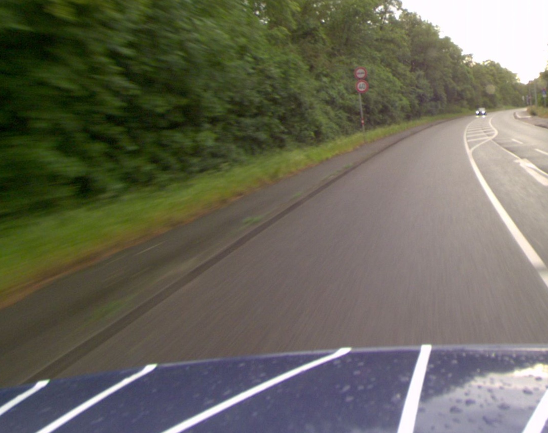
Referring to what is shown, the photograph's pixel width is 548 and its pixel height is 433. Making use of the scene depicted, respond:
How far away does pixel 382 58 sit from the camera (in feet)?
116

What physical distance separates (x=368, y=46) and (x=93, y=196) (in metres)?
31.9

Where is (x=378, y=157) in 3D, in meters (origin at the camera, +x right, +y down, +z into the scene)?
(3.70, -2.00, 16.37)

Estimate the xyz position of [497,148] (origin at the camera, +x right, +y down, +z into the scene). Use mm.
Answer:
(8620, -2412, 16534)

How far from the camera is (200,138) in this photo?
11.5m

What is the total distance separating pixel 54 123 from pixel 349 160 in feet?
30.9

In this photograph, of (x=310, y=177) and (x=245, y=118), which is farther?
(x=245, y=118)

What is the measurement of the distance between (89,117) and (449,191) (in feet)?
20.9

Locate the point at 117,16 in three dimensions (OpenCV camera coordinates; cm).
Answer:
(-217, -288, 724)

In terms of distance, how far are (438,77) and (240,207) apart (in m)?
57.0

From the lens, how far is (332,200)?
9.13 m

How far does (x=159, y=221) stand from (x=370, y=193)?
4067 millimetres

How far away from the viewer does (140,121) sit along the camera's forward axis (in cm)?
1002

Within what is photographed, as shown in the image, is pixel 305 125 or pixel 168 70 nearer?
pixel 168 70

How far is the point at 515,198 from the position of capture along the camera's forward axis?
7.61 m

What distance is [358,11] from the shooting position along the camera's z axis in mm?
31009

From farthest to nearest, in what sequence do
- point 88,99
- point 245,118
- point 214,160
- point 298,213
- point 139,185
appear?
point 245,118, point 214,160, point 139,185, point 88,99, point 298,213

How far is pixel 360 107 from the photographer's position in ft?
84.5

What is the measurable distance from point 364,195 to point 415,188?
114cm

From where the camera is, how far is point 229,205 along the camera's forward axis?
29.0 feet

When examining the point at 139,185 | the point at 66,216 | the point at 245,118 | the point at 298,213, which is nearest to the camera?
the point at 298,213

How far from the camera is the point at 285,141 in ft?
57.6

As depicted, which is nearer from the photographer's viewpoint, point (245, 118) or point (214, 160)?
point (214, 160)
